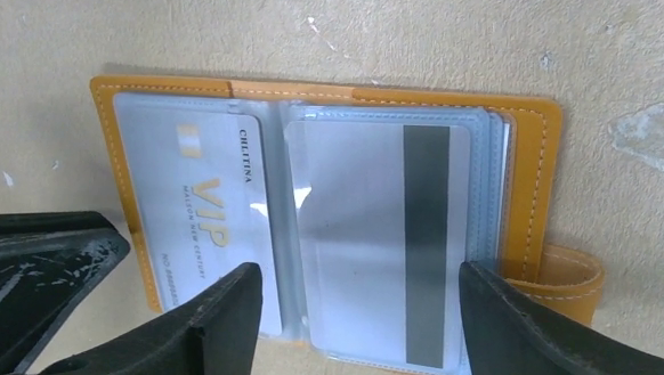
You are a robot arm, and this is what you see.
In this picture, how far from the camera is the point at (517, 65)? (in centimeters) It's roughly 12.9 cm from the lens.
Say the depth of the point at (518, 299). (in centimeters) Estimated at 10.6 cm.
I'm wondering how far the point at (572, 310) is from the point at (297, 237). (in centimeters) About 8.8 cm.
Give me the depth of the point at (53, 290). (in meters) Its depth is about 0.181 m.
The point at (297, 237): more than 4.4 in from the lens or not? yes
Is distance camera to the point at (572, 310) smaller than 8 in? yes
